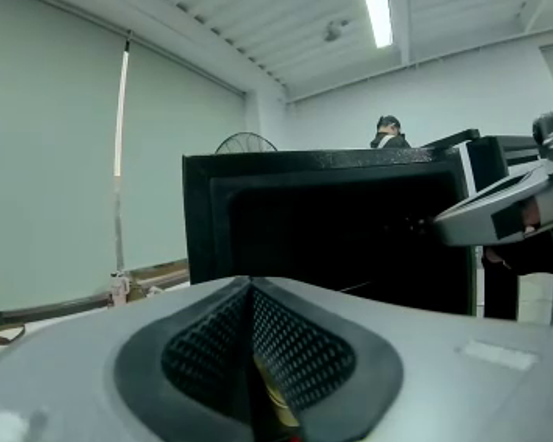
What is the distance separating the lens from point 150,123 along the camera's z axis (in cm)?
160.6

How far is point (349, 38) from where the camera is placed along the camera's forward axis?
7.305ft

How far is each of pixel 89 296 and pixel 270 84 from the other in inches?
125.82

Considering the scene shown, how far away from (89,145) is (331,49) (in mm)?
2850

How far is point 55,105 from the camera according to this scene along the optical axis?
0.944 metres

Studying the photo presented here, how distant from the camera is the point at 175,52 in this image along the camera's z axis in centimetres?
173.1

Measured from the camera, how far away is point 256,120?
2.743 meters

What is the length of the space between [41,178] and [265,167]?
1.541 m

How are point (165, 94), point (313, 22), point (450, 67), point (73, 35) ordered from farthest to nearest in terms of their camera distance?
1. point (450, 67)
2. point (313, 22)
3. point (165, 94)
4. point (73, 35)

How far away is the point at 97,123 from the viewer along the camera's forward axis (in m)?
1.223

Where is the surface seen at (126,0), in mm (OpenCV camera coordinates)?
(-1078, -1578, 1014)

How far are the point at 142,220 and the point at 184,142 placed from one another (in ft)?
2.672

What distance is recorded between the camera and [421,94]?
2.616 m

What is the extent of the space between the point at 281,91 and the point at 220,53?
1.444 metres

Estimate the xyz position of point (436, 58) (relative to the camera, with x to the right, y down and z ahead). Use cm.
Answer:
(223.6, -199.7, 238.0)

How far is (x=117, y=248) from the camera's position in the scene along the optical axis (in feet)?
4.756

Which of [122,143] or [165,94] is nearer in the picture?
[122,143]

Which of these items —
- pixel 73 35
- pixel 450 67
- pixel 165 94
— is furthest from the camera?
pixel 450 67

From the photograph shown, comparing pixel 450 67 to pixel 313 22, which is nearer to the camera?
pixel 313 22

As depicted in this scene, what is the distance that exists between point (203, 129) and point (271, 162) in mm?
2260

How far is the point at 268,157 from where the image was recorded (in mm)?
192

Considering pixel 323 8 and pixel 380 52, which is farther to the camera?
pixel 380 52

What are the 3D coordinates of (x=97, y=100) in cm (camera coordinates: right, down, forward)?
(-124.0, -78.9, 119.2)
